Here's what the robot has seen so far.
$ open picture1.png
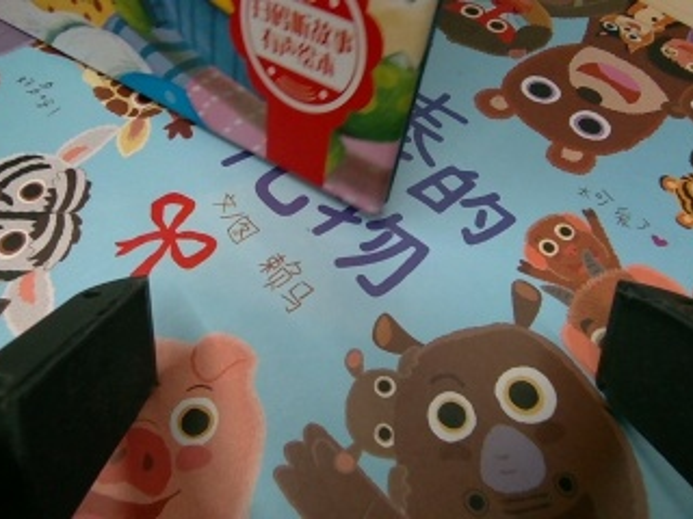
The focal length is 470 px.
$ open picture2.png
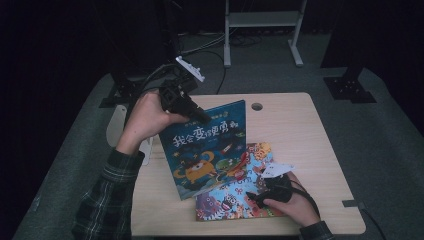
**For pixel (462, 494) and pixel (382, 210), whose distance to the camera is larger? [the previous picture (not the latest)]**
Pixel (382, 210) is the more distant one.

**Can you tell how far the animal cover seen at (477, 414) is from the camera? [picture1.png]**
Its depth is about 94 millimetres.

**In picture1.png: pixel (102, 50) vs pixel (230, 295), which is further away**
Pixel (102, 50) is further.

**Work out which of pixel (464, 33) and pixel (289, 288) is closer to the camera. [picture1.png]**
Pixel (289, 288) is closer to the camera.

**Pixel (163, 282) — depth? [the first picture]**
106 millimetres.

